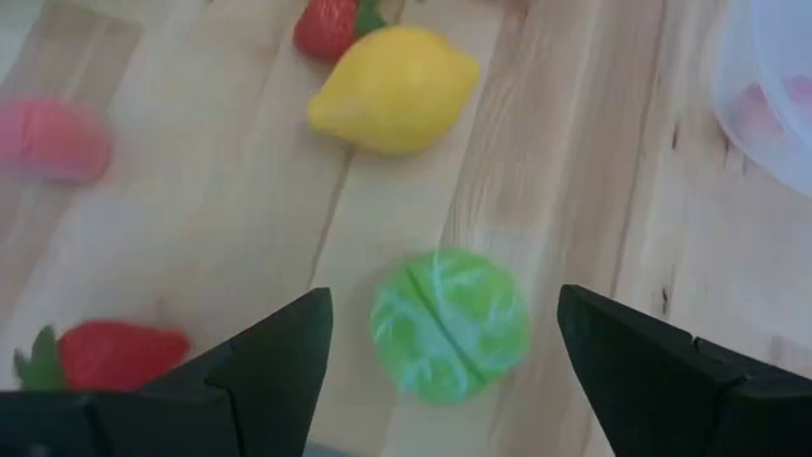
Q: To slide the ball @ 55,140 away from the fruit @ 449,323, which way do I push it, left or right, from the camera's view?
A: Left.
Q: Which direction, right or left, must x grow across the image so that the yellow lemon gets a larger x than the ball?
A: Right.
